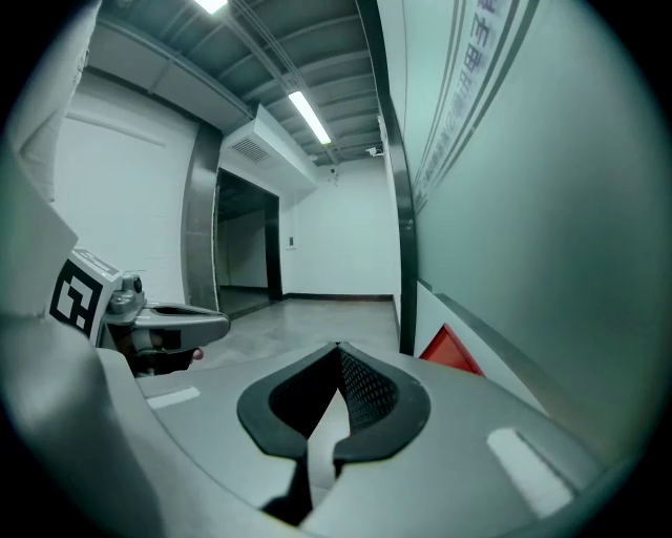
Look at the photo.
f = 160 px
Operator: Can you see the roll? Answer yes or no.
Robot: no
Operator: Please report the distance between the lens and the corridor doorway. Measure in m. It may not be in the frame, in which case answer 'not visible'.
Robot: roughly 4.36 m
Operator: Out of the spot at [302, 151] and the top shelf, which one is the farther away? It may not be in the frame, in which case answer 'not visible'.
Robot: not visible
